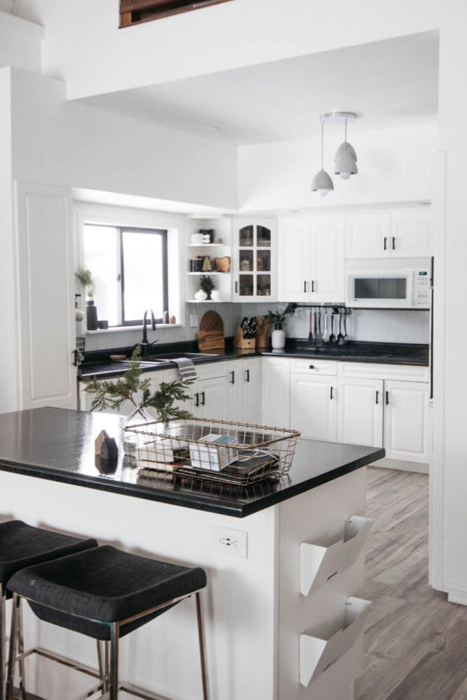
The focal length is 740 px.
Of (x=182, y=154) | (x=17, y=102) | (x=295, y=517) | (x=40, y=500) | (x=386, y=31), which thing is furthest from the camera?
(x=182, y=154)

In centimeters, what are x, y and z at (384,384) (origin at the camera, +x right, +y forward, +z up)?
(122, 600, -28)

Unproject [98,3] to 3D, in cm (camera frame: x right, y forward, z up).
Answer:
(-81, 446, 208)

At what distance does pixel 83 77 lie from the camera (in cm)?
459

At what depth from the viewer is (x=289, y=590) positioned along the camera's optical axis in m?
2.31

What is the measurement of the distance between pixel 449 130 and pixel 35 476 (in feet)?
7.77

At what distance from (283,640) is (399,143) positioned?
4311mm

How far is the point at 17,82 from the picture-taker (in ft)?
14.4

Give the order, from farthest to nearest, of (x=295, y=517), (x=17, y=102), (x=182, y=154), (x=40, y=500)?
1. (x=182, y=154)
2. (x=17, y=102)
3. (x=40, y=500)
4. (x=295, y=517)

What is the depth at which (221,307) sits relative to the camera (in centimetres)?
723

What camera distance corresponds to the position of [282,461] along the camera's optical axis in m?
2.46

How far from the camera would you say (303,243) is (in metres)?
6.58

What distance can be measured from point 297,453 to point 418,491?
3147 millimetres

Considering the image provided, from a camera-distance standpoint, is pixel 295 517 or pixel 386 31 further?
pixel 386 31

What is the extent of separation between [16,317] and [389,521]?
266 cm

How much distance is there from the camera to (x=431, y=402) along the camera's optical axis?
358 cm

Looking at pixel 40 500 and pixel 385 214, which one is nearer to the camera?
pixel 40 500

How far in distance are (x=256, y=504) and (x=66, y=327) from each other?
9.92ft

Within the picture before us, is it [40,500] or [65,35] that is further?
[65,35]

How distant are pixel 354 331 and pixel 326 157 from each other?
1661mm

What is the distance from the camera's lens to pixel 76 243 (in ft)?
18.4

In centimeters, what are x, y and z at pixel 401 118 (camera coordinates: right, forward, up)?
(119, 527, 164)

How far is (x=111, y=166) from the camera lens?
5.06m
